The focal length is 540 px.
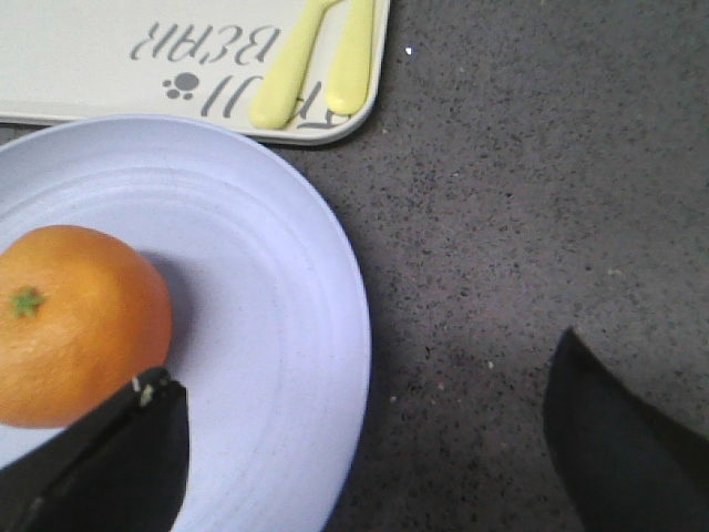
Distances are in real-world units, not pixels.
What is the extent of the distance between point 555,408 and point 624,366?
0.13 m

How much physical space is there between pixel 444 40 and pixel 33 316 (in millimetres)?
243

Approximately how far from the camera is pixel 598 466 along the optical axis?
0.09m

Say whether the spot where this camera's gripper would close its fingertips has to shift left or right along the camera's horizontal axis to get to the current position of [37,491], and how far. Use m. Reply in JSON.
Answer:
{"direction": "left", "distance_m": 0.044}

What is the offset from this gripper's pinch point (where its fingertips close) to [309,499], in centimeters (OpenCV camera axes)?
(-1.7, 5.2, 7.0)

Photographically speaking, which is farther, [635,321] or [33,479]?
[635,321]

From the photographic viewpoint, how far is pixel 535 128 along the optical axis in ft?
0.90

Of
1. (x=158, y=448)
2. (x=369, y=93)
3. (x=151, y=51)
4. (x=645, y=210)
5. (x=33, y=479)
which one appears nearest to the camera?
(x=33, y=479)

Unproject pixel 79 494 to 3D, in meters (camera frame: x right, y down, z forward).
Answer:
(-0.038, 0.034, 0.077)

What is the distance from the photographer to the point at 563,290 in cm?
23.6

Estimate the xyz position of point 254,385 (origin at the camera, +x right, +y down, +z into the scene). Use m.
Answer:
(-0.040, 0.054, 0.225)

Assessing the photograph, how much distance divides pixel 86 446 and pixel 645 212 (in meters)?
0.25

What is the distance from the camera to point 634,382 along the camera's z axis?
0.715 ft

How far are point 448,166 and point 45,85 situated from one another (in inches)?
8.82

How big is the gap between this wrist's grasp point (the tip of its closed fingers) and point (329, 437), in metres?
0.09

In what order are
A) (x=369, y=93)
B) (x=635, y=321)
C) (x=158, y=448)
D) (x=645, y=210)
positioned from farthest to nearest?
1. (x=369, y=93)
2. (x=645, y=210)
3. (x=635, y=321)
4. (x=158, y=448)

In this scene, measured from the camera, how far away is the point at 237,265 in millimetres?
246

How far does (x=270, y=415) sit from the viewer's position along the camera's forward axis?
0.716 ft

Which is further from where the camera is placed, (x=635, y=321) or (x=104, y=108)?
(x=104, y=108)

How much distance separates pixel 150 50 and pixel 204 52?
0.03 metres

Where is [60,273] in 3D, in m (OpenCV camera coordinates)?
(-0.098, 0.007, 0.186)

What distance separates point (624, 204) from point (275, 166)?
6.30 inches

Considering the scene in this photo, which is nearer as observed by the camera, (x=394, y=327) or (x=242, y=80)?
(x=394, y=327)

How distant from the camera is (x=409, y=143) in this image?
275 mm

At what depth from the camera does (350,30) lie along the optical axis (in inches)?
11.94

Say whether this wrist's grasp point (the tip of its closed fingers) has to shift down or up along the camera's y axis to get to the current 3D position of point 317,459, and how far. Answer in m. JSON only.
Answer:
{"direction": "down", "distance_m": 0.041}

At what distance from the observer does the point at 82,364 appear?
178 millimetres
